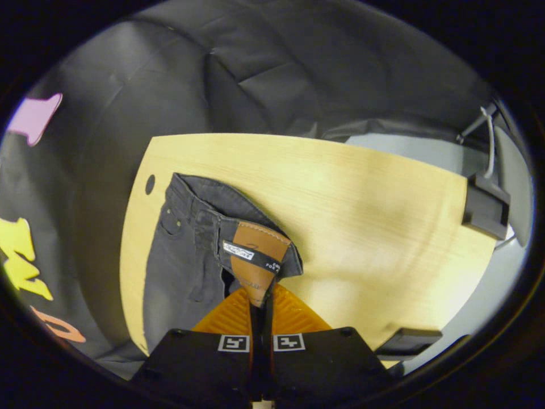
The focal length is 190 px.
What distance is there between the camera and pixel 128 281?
1.326ft

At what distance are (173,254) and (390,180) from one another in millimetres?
356

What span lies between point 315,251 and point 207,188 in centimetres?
19.0

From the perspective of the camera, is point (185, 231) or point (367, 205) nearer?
point (367, 205)

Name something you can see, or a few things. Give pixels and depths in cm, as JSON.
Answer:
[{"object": "waistband", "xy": [259, 258], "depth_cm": 13.3}]

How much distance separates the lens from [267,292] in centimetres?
11.6

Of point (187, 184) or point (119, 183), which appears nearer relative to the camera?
point (187, 184)

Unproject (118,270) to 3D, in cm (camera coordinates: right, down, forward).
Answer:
(-56.7, 27.5, 44.8)

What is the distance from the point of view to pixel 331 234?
0.633 ft

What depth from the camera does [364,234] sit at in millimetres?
176

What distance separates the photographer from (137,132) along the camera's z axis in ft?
1.401

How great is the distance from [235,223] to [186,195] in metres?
0.181

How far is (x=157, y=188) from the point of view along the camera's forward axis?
374 millimetres

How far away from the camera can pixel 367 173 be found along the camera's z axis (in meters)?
0.186

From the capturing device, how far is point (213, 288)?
0.220 meters

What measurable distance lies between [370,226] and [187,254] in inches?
10.72

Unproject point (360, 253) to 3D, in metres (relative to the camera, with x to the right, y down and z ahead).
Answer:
(0.096, 0.059, 0.173)

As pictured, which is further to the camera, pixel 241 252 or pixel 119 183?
pixel 119 183
